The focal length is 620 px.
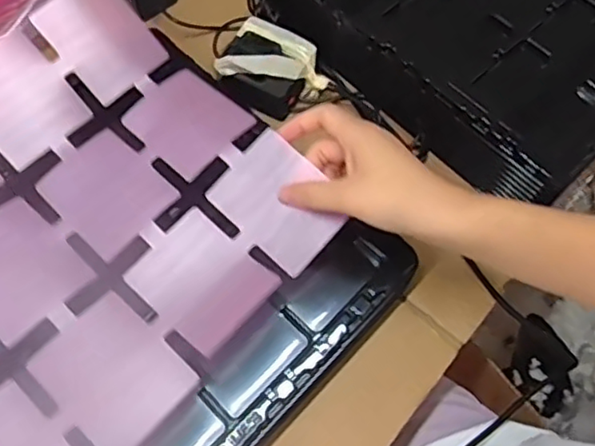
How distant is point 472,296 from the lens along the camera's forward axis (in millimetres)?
535

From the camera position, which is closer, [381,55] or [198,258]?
[198,258]

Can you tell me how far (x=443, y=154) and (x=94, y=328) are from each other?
0.34 meters

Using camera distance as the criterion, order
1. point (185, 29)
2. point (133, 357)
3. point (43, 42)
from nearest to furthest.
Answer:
point (133, 357), point (43, 42), point (185, 29)

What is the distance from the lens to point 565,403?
3.673ft

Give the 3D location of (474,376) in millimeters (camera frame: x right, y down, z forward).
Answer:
(216, 183, 778)

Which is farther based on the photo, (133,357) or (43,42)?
(43,42)

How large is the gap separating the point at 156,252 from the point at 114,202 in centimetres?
5.2

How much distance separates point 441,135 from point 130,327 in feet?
1.02

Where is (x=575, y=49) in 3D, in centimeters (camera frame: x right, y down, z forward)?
(25.3, -15.9, 54.9)

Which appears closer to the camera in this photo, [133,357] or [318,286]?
[133,357]

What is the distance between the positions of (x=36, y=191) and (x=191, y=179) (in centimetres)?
11.8

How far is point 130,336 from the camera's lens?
436 mm

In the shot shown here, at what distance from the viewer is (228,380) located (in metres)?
0.48

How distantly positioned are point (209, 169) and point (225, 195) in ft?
0.08

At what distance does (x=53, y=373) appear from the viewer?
421mm

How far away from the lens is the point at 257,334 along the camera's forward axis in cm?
49.3

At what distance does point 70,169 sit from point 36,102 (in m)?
0.06

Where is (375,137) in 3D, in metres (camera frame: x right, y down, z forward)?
(0.054, -0.060, 0.422)

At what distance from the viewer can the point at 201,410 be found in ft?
1.45

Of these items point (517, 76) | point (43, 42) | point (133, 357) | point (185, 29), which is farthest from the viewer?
point (185, 29)

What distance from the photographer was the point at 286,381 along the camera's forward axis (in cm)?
45.1

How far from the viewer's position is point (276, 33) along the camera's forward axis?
585 millimetres
